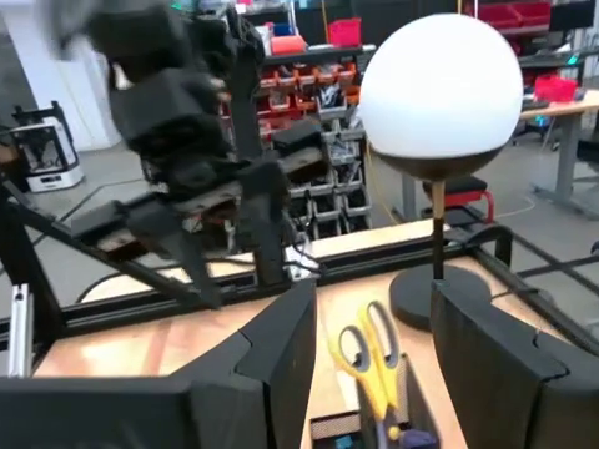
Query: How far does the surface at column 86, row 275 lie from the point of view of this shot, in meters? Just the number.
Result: 2.79
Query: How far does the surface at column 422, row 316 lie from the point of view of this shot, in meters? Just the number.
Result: 0.54
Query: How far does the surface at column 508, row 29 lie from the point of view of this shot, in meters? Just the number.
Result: 4.25
